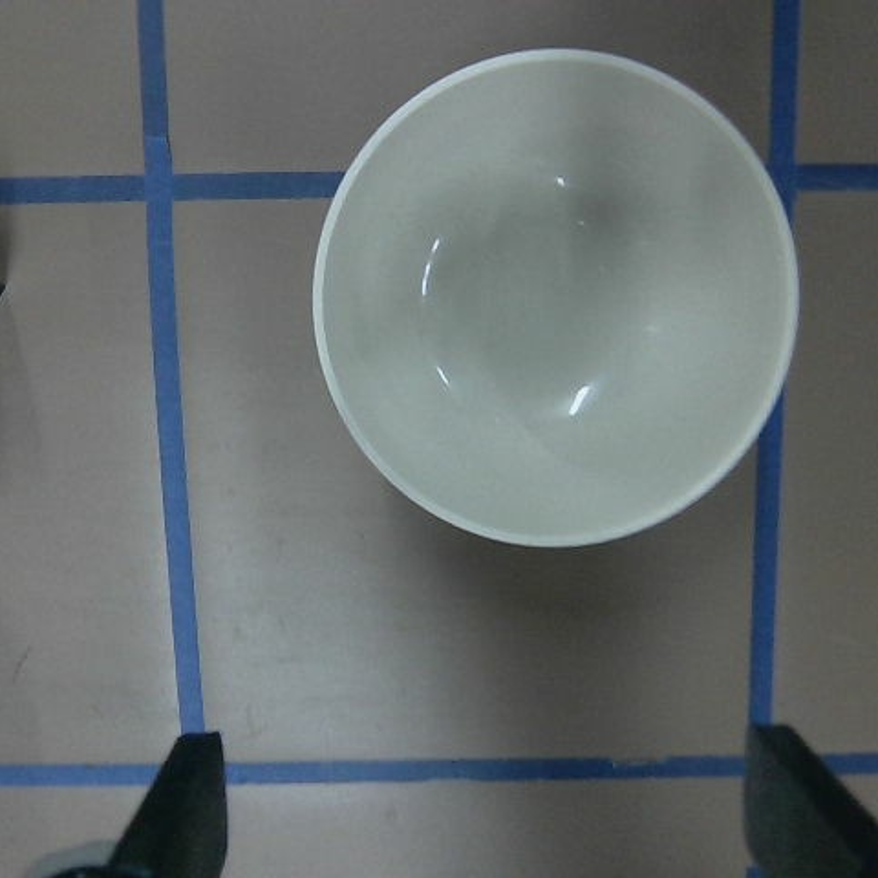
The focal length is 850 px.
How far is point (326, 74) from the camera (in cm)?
32.1
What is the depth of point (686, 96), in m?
0.255
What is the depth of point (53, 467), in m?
0.344
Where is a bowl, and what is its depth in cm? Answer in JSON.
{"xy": [556, 273], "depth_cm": 33.2}
